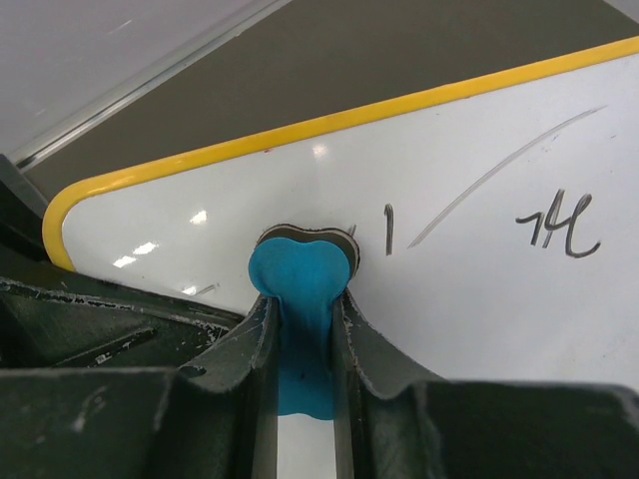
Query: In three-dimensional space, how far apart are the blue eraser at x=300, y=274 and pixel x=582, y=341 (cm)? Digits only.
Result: 14
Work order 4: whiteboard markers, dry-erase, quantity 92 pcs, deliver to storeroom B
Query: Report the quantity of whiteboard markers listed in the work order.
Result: 92 pcs
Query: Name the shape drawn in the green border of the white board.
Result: The board's border is yellow, not green, and no shape is drawn in it.
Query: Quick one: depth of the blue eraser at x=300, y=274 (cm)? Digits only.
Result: 12
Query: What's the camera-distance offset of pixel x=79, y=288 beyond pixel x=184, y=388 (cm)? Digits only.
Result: 9
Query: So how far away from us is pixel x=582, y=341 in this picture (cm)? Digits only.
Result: 18
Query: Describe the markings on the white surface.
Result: Dark handwritten strokes and scribbles
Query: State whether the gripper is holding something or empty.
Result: The gripper is closed around a blue object.
